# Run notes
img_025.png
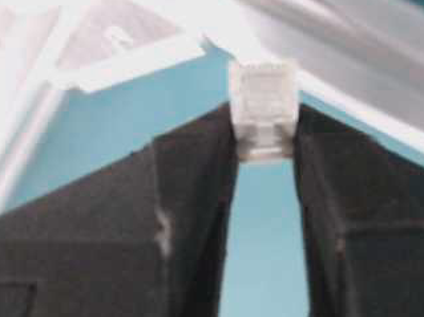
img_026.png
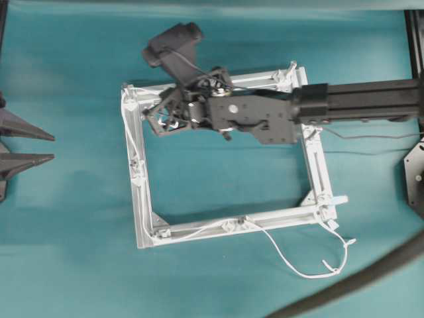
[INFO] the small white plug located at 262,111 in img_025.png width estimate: 1.2cm
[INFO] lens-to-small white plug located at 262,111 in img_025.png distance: 14.8cm
